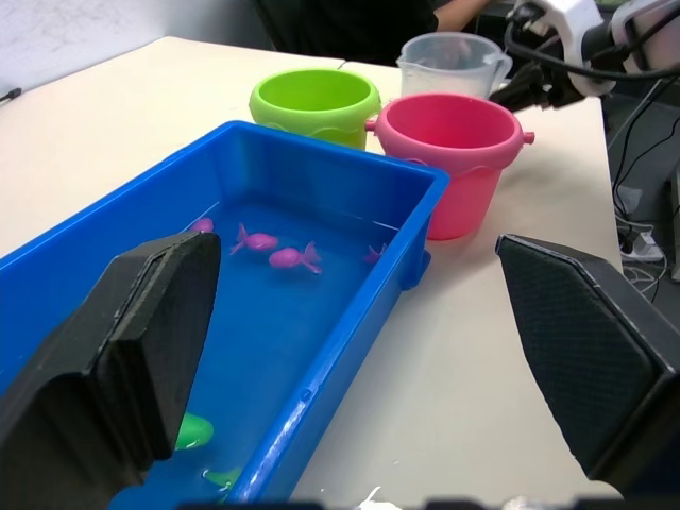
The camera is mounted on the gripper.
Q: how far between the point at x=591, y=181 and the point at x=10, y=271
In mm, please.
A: 482 mm
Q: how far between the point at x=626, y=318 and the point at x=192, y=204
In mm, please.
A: 315 mm
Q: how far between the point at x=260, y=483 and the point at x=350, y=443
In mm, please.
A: 92 mm
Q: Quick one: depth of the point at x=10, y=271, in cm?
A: 22.3 cm
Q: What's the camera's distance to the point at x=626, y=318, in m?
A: 0.062 m
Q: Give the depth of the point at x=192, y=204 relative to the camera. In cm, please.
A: 32.9 cm
